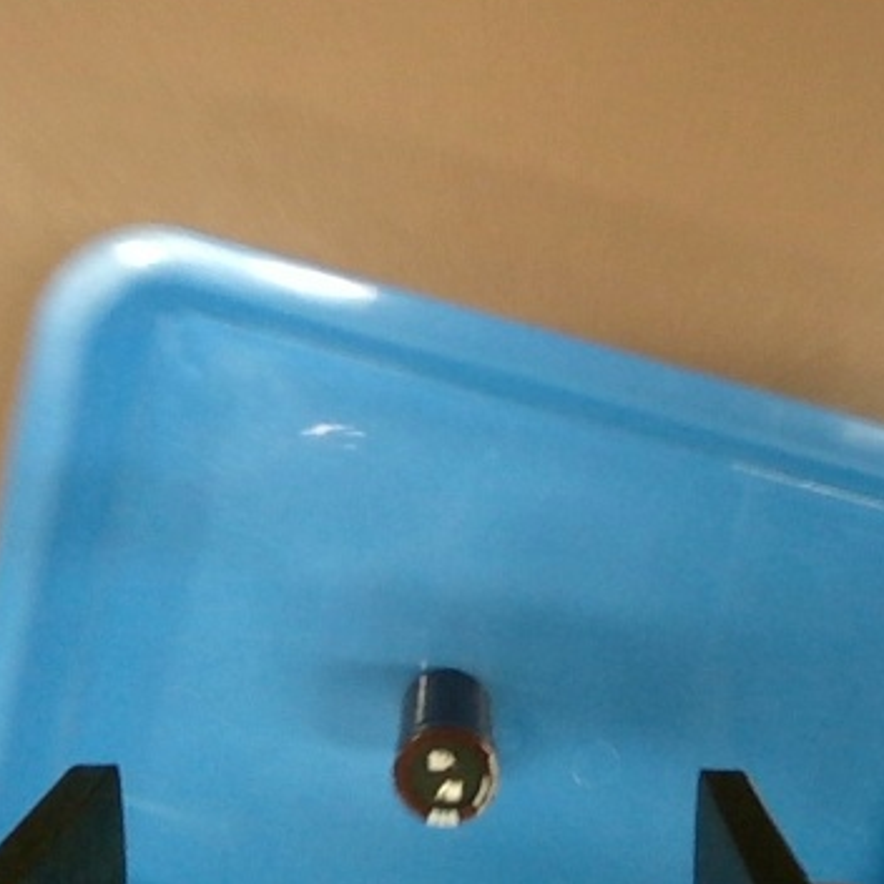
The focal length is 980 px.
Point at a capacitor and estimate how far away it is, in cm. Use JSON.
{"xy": [448, 772], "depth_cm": 26.8}
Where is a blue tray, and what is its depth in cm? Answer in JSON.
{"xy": [297, 483], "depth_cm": 30.1}
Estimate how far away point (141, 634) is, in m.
0.31
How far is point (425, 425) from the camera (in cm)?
29.9
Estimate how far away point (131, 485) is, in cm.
29.9
